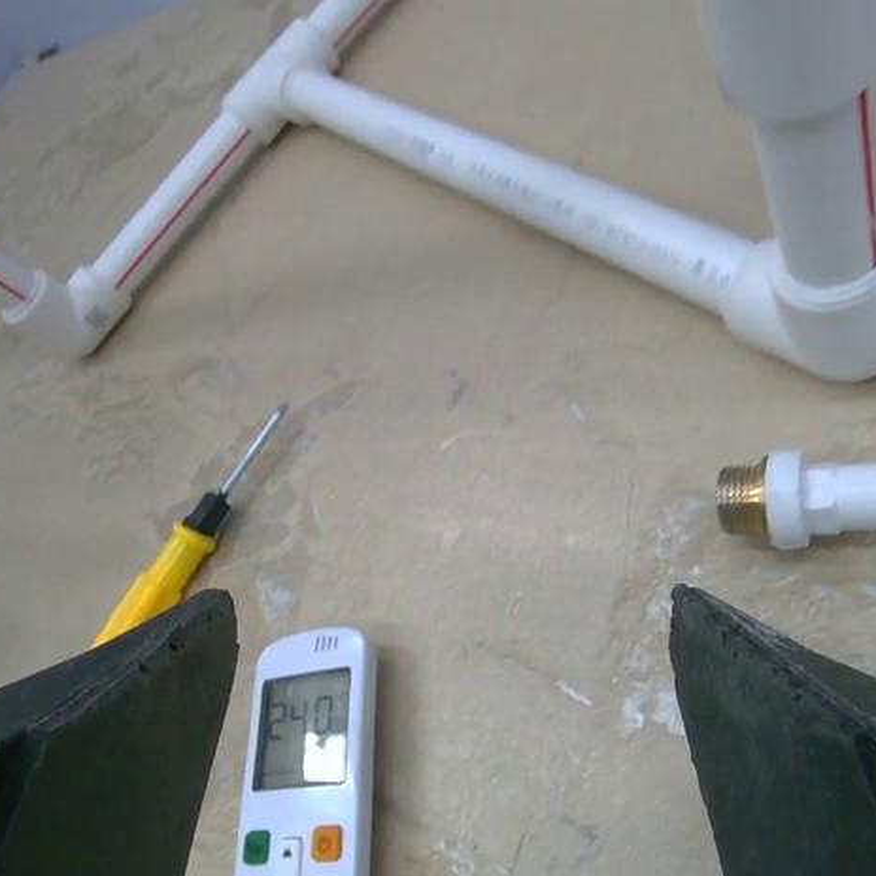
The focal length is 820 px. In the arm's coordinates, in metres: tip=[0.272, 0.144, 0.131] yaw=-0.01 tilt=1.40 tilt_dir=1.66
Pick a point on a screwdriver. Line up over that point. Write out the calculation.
Screwdriver: pixel (195, 533)
Going straight down, the gripper lands at: (648, 739)
Error right in the picture ≈ -0.174 m
Error up in the picture ≈ 0.099 m
Picture right, in the arm's axes = (cos(yaw), sin(yaw)) = (cos(-0.01), sin(-0.01)) = (1.000, -0.010)
Picture up, in the arm's axes = (-sin(yaw), cos(yaw)) = (0.010, 1.000)
Move = error right × picture right + error up × picture up = -0.174 × (1.000, -0.010) + 0.099 × (0.010, 1.000) = (-0.173, 0.101) m
New position = tip + move = (0.272, 0.144) + (-0.173, 0.101) = (0.099, 0.245) m
Distance to move = √((-0.173)² + 0.101²) = 0.200 m
Lined up before the move (within 0.02 m)? 0.200 ≥ 0.02, so no
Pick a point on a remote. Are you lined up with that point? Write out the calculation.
Remote: pixel (301, 863)
Going straight down, the gripper lands at: (648, 739)
Error right in the picture ≈ -0.103 m
Error up in the picture ≈ -0.029 m
Picture right, in the arm's axes = (cos(yaw), sin(yaw)) = (cos(-0.01), sin(-0.01)) = (1.000, -0.010)
Picture up, in the arm's axes = (-sin(yaw), cos(yaw)) = (0.010, 1.000)
Move = error right × picture right + error up × picture up = -0.103 × (1.000, -0.010) + (-0.029) × (0.010, 1.000) = (-0.103, -0.028) m
New position = tip + move = (0.272, 0.144) + (-0.103, -0.028) = (0.169, 0.116) m
Distance to move = √((-0.103)² + (-0.028)²) = 0.107 m
Lined up (within 0.02 m)? 0.107 ≥ 0.02, so no
